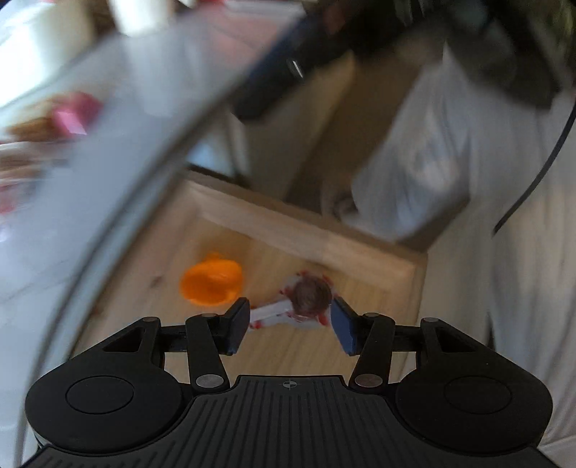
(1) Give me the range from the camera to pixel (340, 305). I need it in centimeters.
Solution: 12.1
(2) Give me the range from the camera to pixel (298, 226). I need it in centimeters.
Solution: 23.1
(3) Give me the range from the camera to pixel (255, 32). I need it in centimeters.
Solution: 20.3
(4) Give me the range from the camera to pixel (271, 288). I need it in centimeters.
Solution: 26.2
